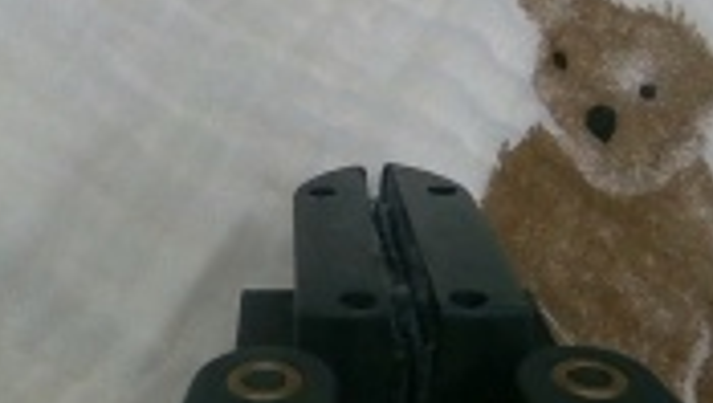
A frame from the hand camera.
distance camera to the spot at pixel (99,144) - 11.4 cm.
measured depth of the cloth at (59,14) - 11.9 cm.
